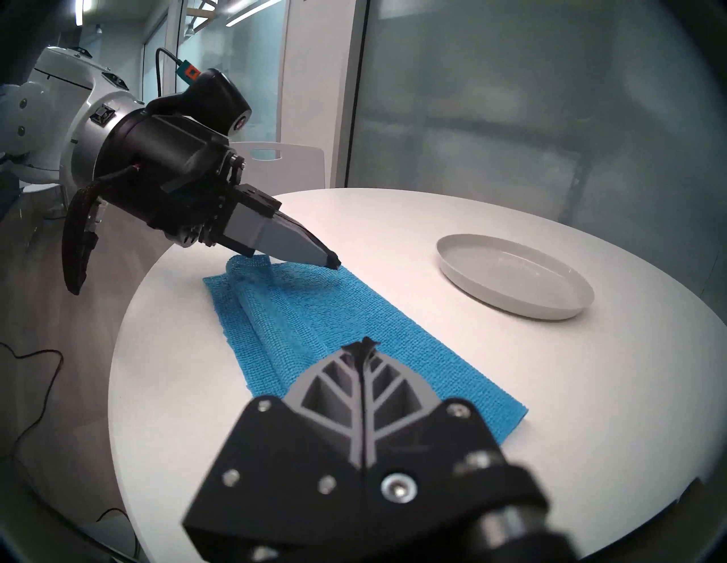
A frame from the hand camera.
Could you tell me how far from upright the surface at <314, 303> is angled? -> 88 deg
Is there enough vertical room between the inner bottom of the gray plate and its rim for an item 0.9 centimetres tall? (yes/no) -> Yes
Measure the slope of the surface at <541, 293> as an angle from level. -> 3 deg
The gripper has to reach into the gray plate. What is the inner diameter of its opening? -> 17.5 centimetres
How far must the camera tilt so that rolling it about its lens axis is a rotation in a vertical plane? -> 29 deg
